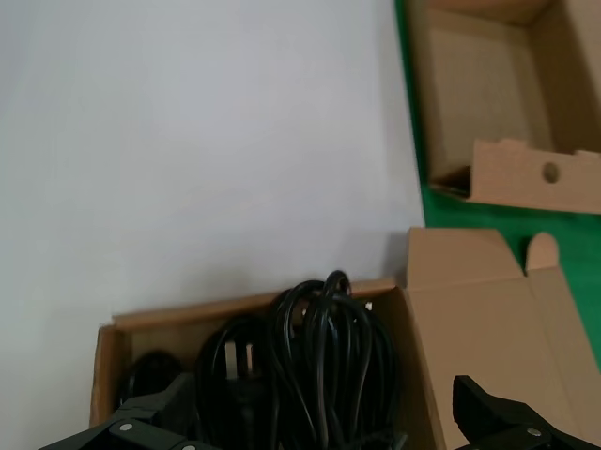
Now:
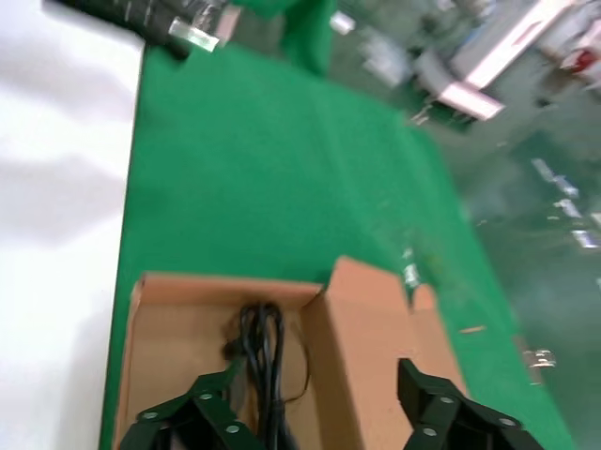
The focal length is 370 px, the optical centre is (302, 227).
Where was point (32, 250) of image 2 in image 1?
out of view
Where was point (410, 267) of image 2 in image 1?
out of view
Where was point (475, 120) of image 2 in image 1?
out of view
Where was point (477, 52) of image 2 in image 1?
out of view
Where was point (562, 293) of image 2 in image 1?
out of view
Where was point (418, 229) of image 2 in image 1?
out of view
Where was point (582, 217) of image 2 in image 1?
out of view
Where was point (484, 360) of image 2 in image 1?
out of view
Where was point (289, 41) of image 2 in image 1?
out of view
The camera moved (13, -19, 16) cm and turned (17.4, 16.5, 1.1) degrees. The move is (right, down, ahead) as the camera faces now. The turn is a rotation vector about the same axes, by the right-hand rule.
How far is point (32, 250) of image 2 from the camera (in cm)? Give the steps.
Match in image 1: out of view, so can't triangulate
Depth by eye ≈ 30.5 cm
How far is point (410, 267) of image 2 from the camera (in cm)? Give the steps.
Match in image 1: out of view, so can't triangulate
Depth by eye ≈ 54.5 cm
